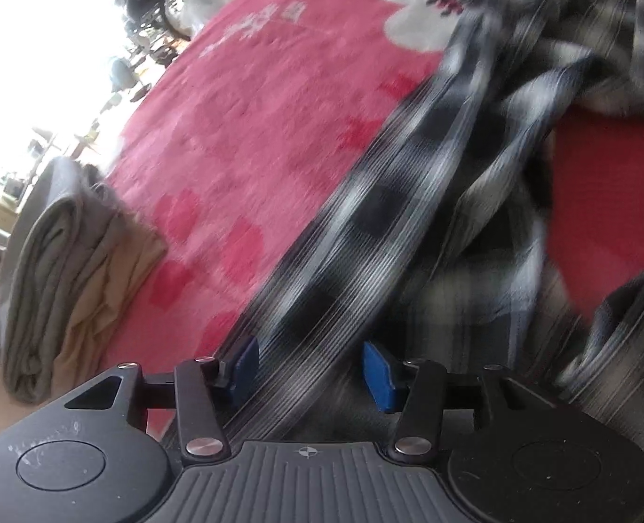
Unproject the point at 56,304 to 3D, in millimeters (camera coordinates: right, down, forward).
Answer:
(-235, 38, 245)

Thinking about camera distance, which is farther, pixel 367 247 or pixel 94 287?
pixel 94 287

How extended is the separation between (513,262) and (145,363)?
26.1cm

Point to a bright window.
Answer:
(2, 47)

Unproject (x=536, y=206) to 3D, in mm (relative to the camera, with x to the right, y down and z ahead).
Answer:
(103, -26, 144)

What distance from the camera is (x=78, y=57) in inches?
61.40

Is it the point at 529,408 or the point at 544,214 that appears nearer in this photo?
the point at 529,408

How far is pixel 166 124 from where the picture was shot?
385 mm

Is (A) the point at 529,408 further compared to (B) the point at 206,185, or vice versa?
(B) the point at 206,185

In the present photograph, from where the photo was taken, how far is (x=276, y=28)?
349 millimetres

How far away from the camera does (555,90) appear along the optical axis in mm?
135

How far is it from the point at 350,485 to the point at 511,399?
5.3cm

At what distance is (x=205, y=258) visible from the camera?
255 mm

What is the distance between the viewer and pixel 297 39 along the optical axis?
31.9 centimetres

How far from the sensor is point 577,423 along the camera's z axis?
60mm

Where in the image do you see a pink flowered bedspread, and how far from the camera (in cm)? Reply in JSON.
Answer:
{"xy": [260, 117], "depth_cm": 29.0}

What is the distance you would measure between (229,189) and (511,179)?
0.681 feet

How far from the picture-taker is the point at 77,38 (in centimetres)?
147.1

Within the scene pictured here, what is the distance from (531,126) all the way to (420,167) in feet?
0.21
